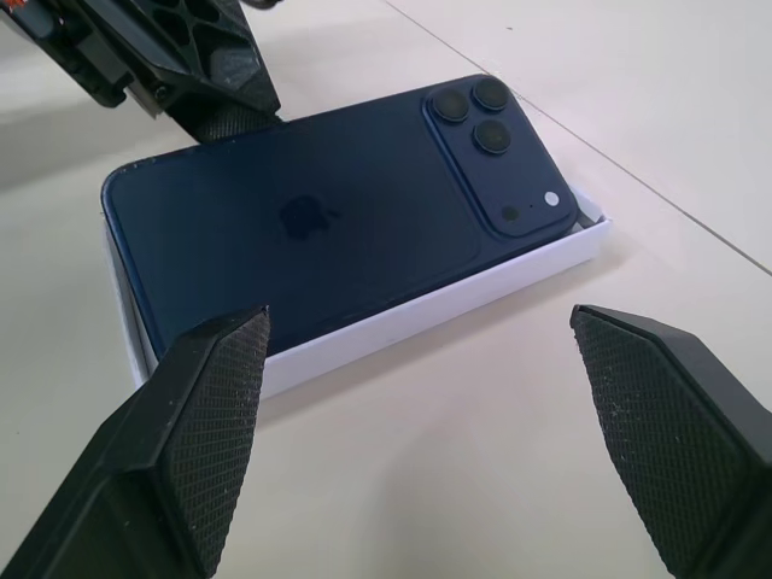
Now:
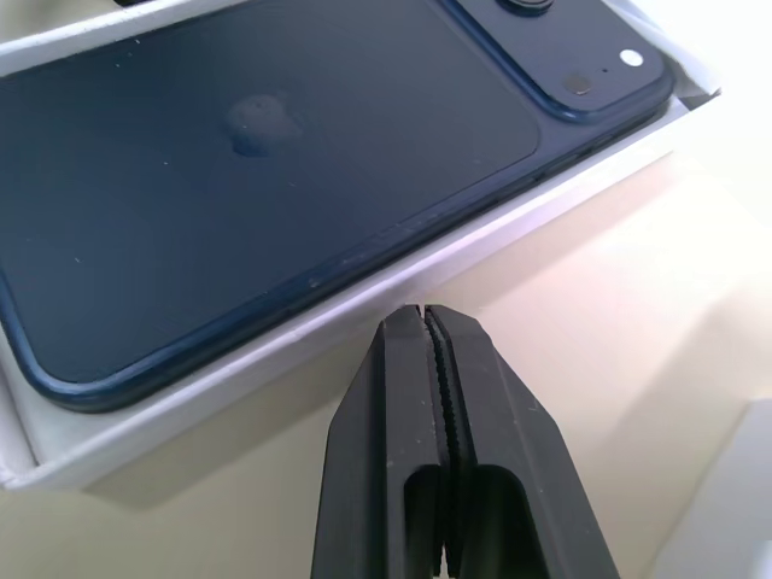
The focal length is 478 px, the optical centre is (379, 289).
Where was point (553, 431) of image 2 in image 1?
on the gripper
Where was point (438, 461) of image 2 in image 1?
on the gripper
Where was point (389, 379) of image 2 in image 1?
on the gripper
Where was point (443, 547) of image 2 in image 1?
on the gripper
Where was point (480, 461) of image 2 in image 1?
on the gripper
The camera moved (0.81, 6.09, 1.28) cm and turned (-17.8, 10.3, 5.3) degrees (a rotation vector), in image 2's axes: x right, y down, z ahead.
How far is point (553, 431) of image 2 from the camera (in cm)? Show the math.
In image 1: it moves with the camera, so can't triangulate
Depth by eye ≈ 6.4 cm
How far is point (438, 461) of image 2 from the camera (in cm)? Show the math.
In image 1: it moves with the camera, so can't triangulate
Depth by eye ≈ 5.6 cm
